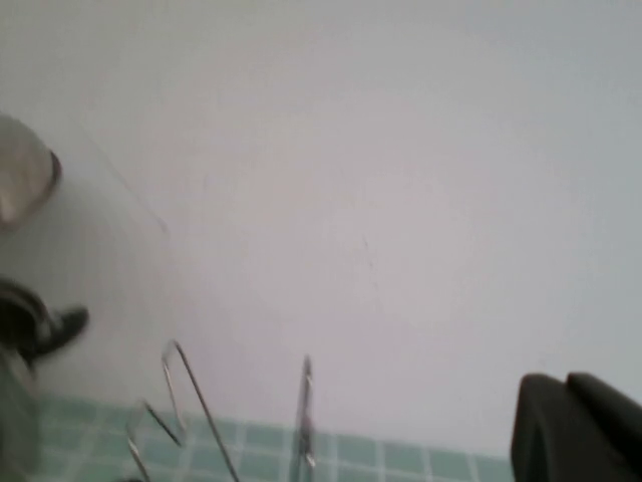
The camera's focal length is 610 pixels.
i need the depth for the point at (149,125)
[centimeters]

49.1 centimeters

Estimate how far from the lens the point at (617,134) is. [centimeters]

49.5 centimeters

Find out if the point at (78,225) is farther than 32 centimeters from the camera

Yes

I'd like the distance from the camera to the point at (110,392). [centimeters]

60.2 centimeters

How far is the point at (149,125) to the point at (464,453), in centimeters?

44.2 centimeters

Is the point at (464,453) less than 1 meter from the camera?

Yes

